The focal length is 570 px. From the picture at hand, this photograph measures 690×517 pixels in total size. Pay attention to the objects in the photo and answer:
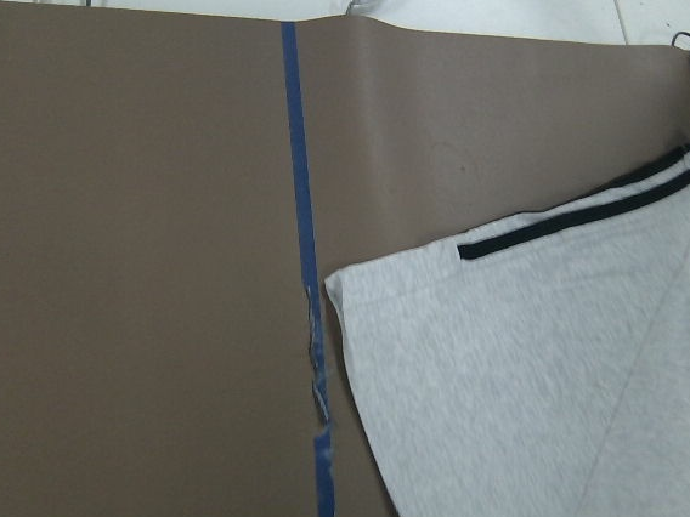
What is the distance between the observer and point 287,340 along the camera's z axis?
0.352m

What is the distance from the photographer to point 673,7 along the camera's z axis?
0.667 meters

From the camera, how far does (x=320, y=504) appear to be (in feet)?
1.077

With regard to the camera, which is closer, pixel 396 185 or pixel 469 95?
pixel 396 185

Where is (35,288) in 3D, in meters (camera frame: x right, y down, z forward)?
(-0.178, 0.017, 0.329)

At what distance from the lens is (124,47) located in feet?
1.261

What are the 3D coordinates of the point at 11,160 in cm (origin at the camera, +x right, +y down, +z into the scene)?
(-20.2, -5.9, 34.7)

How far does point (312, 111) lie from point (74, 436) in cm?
25.4

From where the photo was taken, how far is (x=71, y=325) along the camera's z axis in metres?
0.328

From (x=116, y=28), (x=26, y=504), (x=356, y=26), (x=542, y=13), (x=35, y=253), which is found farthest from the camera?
(x=542, y=13)

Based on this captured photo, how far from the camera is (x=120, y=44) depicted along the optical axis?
0.384 metres

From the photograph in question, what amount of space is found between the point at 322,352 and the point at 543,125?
0.253 meters

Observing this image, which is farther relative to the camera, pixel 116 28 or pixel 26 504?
pixel 116 28

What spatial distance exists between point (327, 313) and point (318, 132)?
128mm

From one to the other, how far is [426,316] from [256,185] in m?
0.143

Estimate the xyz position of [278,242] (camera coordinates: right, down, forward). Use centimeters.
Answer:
(-4.3, -1.1, 36.9)

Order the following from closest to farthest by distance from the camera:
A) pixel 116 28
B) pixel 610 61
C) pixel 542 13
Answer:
pixel 116 28 → pixel 610 61 → pixel 542 13

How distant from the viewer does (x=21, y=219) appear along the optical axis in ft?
1.110

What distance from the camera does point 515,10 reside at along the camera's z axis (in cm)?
61.2

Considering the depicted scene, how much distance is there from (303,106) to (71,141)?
152 mm

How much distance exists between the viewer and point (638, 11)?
65.3 centimetres

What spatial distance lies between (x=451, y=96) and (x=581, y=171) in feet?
0.388

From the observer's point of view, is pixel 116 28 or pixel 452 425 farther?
pixel 116 28
